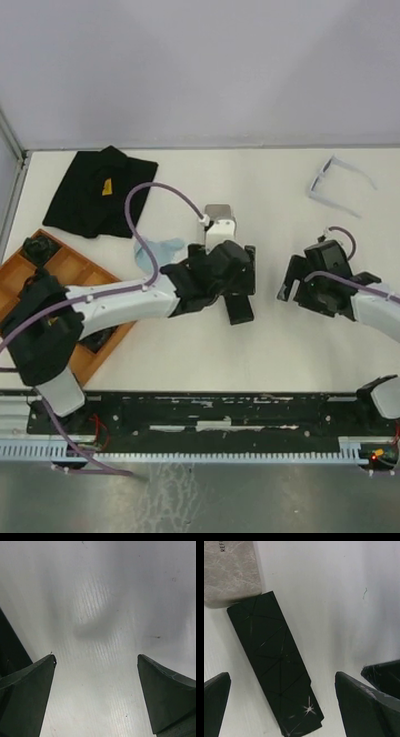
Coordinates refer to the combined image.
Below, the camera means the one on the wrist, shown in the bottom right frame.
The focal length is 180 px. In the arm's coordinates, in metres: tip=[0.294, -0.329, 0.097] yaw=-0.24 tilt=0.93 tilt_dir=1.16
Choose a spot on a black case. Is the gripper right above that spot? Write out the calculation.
Black case: pixel (273, 667)
Going straight down, the gripper lands at: (272, 671)
Error right in the picture ≈ 0.001 m
Error up in the picture ≈ 0.004 m
Picture right, in the arm's axes = (cos(yaw), sin(yaw)) = (cos(-0.24), sin(-0.24)) = (0.971, -0.238)
Picture up, in the arm's axes = (-sin(yaw), cos(yaw)) = (0.238, 0.971)
Move = error right × picture right + error up × picture up = 0.001 × (0.971, -0.238) + 0.004 × (0.238, 0.971) = (0.002, 0.004) m
New position = tip + move = (0.294, -0.329) + (0.002, 0.004) = (0.296, -0.325) m
Distance to move = √(0.002² + 0.004²) = 0.004 m
Lined up (within 0.02 m)? 0.004 < 0.02, so yes
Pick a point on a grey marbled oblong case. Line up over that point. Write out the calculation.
Grey marbled oblong case: pixel (226, 574)
Going straight down, the gripper lands at: (272, 671)
Error right in the picture ≈ -0.047 m
Error up in the picture ≈ 0.101 m
Picture right, in the arm's axes = (cos(yaw), sin(yaw)) = (cos(-0.24), sin(-0.24)) = (0.971, -0.238)
Picture up, in the arm's axes = (-sin(yaw), cos(yaw)) = (0.238, 0.971)
Move = error right × picture right + error up × picture up = -0.047 × (0.971, -0.238) + 0.101 × (0.238, 0.971) = (-0.022, 0.109) m
New position = tip + move = (0.294, -0.329) + (-0.022, 0.109) = (0.272, -0.220) m
Distance to move = √((-0.022)² + 0.109²) = 0.111 m
Lined up already (within 0.02 m)? 0.111 ≥ 0.02, so no
